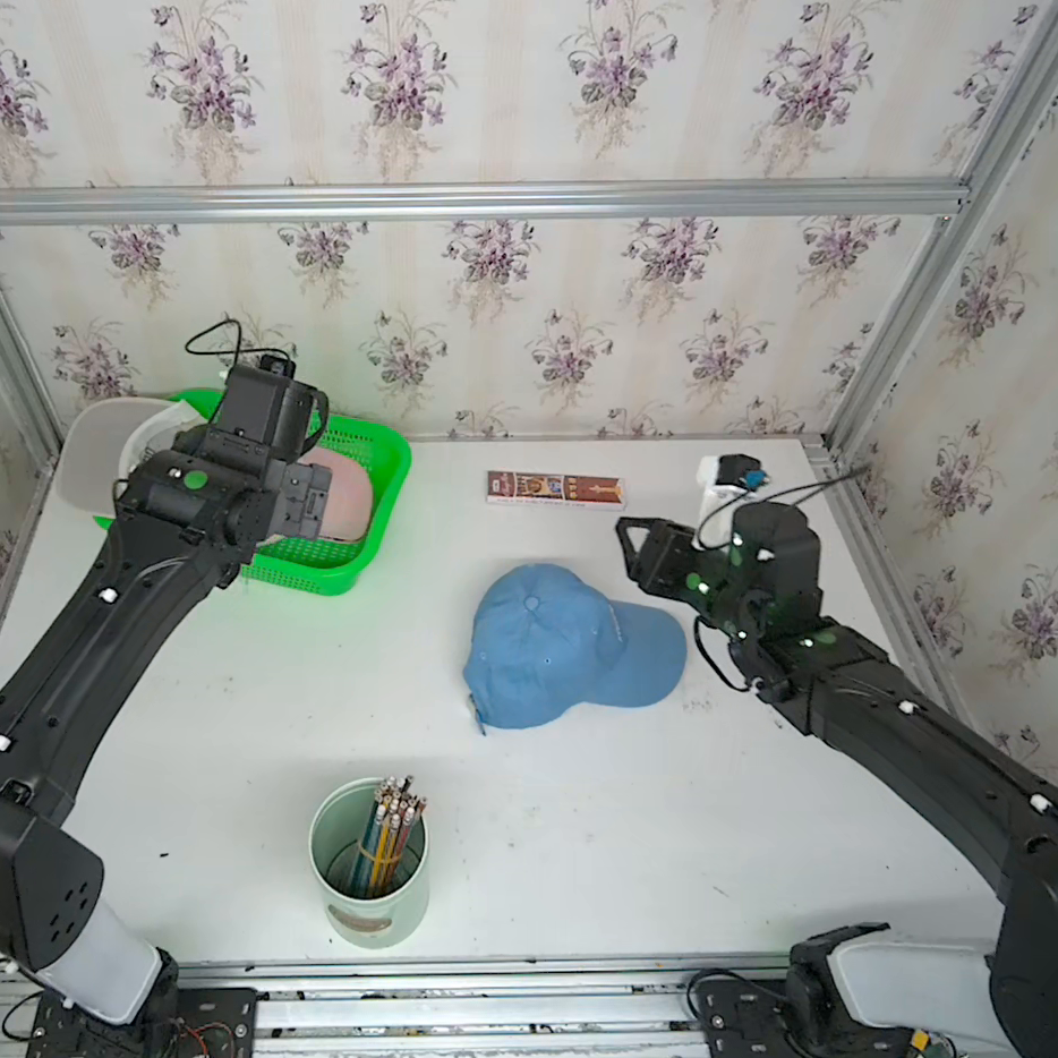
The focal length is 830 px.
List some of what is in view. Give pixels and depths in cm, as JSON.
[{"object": "coloured pencils bundle", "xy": [399, 805], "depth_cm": 69.9}, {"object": "aluminium mounting rail", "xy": [464, 1027], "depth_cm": 75.8}, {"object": "green pencil cup", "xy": [380, 922], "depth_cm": 72.5}]
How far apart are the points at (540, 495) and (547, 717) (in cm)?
35.3
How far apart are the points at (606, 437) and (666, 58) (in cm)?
53.0
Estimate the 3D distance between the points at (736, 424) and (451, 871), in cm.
79.9
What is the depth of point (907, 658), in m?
1.021
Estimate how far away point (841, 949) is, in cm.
64.2
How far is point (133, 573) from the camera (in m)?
0.493
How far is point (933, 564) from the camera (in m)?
1.080
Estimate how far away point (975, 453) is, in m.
1.014
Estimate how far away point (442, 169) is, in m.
0.970
